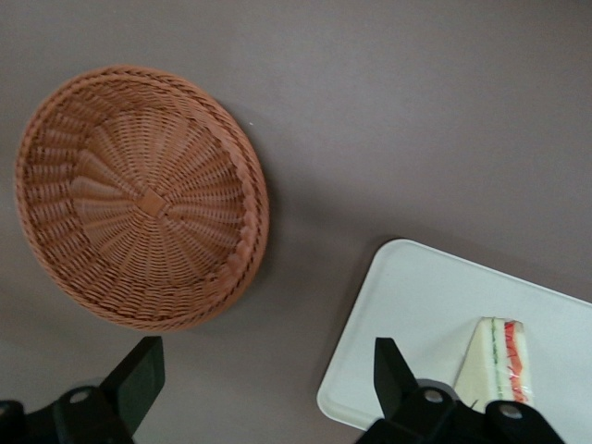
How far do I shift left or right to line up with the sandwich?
right: 241 mm
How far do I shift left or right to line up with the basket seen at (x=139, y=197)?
left: 179 mm
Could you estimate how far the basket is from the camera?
about 433 mm
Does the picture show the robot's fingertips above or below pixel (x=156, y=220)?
below
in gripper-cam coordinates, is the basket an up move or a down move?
up
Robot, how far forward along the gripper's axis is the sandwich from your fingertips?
about 217 mm
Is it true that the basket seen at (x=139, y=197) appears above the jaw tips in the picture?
yes
